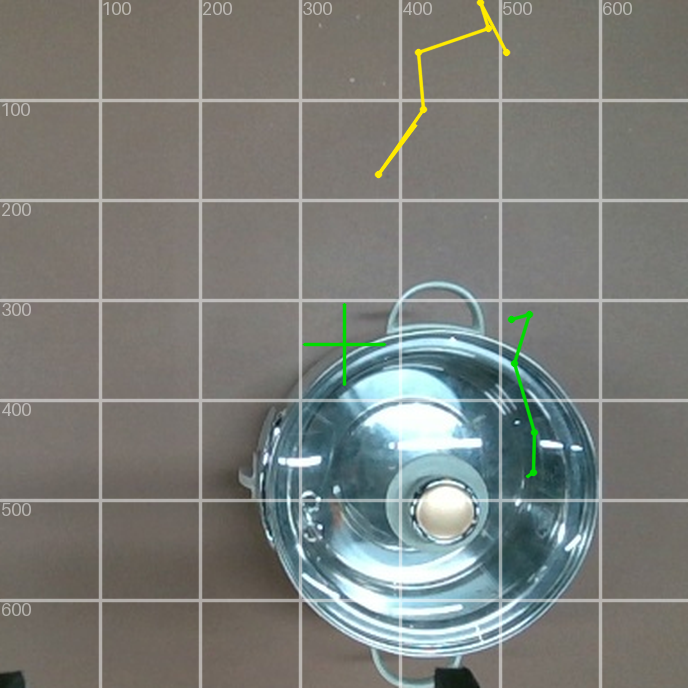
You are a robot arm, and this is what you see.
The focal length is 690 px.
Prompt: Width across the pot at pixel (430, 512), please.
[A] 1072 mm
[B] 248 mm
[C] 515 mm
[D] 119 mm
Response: [B] 248 mm

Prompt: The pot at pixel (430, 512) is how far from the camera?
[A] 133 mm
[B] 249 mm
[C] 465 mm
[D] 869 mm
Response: [C] 465 mm

